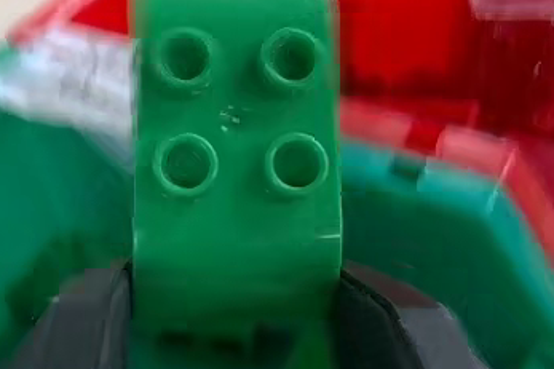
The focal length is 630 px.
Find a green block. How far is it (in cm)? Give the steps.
Location: (233, 147)
Opposite edges: (132, 152), (338, 150)
Size in the image = √((338 − 132)² + (152 − 150)²) = 206 px
Actual size ≈ 3.0 cm
Distance from the camera = focal length × actual size / size in the image = 630 × 3.0 / 206 = 9.2 cm
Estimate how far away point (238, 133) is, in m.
0.093
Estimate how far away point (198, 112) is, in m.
0.093
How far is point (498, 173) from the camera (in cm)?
12.5
